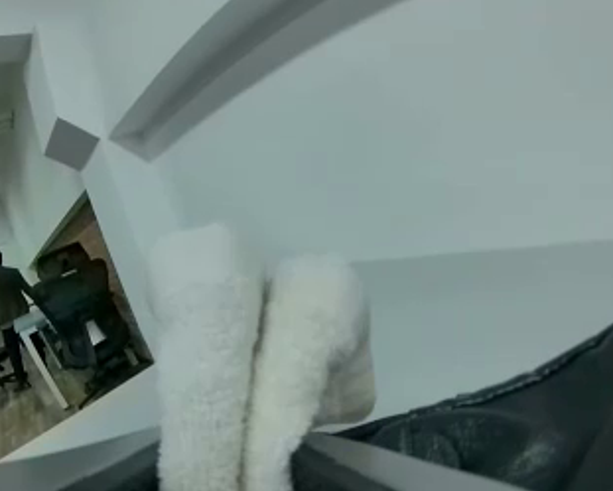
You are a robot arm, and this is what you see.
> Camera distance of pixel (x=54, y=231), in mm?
2161
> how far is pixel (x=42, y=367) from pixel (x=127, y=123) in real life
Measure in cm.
192.9
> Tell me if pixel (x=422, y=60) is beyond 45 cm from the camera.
Yes
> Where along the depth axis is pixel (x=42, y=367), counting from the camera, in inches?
60.0
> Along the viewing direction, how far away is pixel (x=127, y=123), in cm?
101.5
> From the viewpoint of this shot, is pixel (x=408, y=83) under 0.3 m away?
No
